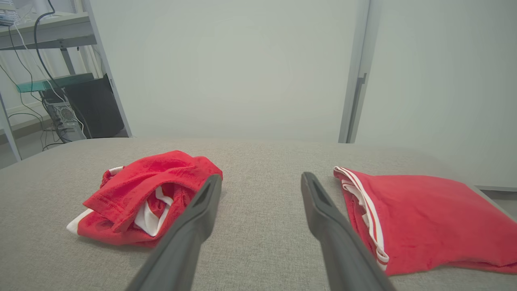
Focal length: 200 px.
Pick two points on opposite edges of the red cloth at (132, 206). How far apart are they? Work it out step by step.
Real size ≈ 14.1 cm
Opposite edges: (99, 240), (185, 153)
Size in the image = √((185 − 99)² + (240 − 153)²) = 122 px
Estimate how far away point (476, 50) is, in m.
0.591
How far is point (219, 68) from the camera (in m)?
0.758
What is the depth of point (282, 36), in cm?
67.4
